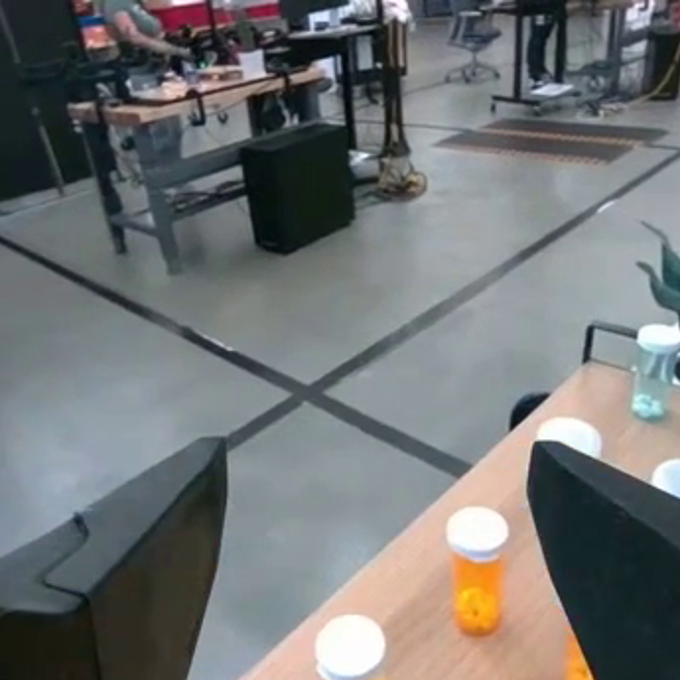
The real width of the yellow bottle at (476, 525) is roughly 0.9 in.
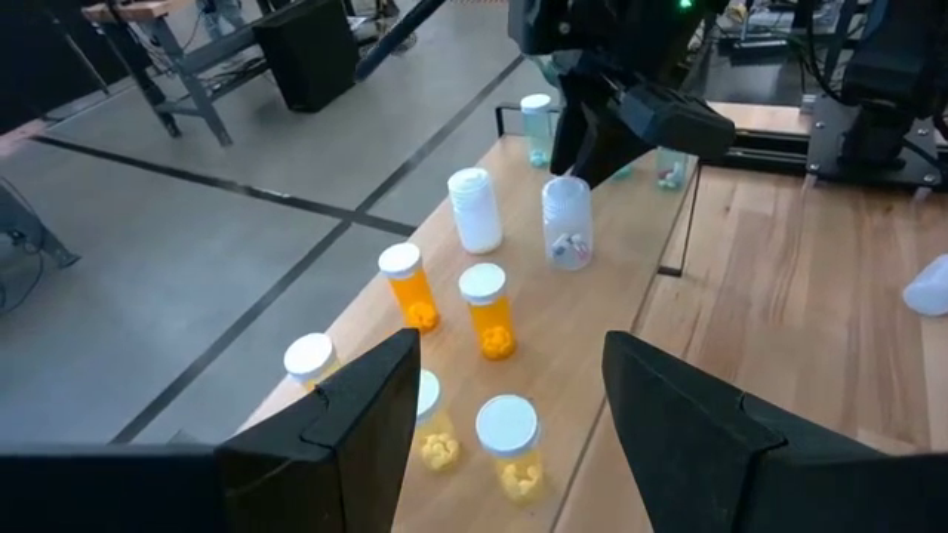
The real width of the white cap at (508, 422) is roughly 1.0 in.
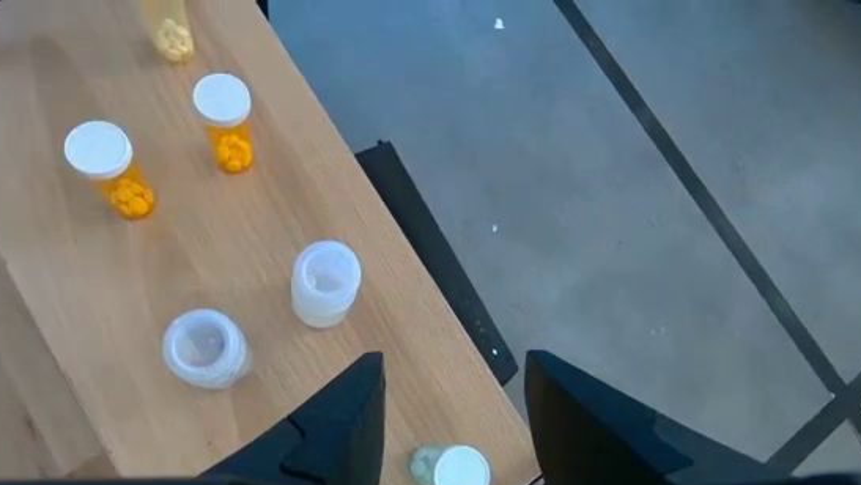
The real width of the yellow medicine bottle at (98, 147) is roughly 0.9 in.
